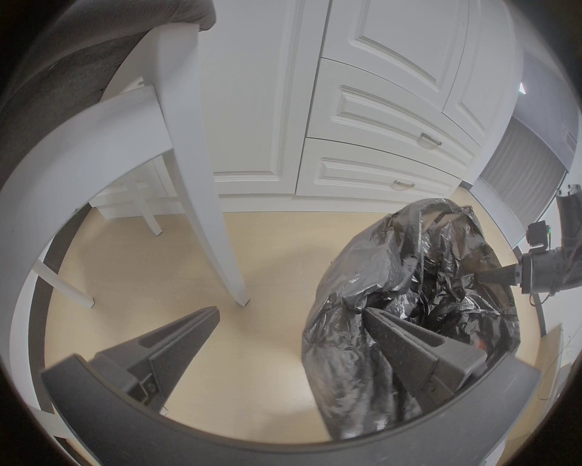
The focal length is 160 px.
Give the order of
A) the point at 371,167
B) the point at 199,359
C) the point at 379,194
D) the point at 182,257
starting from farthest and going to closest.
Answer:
the point at 379,194, the point at 371,167, the point at 182,257, the point at 199,359

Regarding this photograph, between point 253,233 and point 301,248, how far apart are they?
0.154 m

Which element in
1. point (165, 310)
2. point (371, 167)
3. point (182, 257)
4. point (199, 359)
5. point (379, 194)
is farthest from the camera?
point (379, 194)

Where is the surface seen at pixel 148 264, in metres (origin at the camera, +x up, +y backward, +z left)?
(-0.089, -0.357, 0.414)

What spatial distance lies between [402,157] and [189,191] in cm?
56.5

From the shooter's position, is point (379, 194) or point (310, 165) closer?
point (310, 165)

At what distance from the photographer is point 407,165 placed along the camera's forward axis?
42.8 centimetres

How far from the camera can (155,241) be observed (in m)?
0.406

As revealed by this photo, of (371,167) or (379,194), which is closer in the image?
(371,167)

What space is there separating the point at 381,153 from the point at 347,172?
118 millimetres

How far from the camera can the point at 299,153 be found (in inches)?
14.84

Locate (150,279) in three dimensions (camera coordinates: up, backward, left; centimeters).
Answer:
(-12.6, -33.1, 38.5)

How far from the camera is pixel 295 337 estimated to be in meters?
0.308

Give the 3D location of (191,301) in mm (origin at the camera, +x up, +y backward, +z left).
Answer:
(-164, -323, 239)

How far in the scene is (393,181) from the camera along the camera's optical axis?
18.82 inches

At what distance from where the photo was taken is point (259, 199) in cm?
48.9

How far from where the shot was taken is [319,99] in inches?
10.78

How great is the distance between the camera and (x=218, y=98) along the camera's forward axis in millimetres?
244

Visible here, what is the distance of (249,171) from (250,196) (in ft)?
0.299

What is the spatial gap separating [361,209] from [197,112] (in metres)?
0.617

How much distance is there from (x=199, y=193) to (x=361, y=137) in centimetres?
41.6

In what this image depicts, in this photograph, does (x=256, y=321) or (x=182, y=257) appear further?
(x=182, y=257)

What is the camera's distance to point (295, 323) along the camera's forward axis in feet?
1.078
